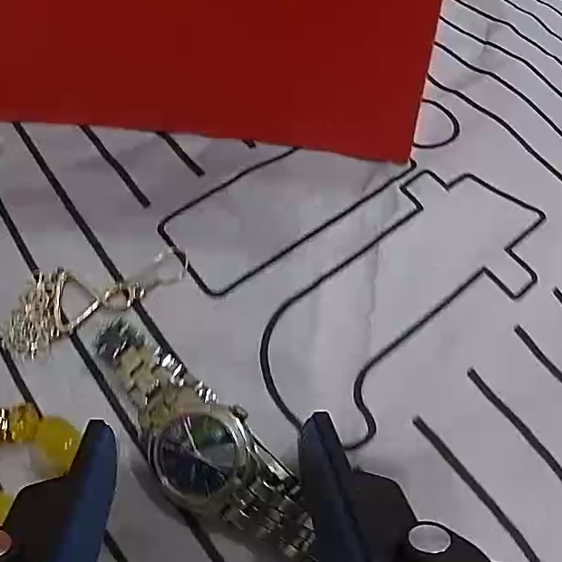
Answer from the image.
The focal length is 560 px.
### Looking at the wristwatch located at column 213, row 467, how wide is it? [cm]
approximately 2.4 cm

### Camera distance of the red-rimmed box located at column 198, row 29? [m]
approximately 0.134 m

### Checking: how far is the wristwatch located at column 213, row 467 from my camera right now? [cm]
approximately 11.6 cm

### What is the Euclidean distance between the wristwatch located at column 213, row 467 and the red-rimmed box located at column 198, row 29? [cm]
approximately 10.7 cm

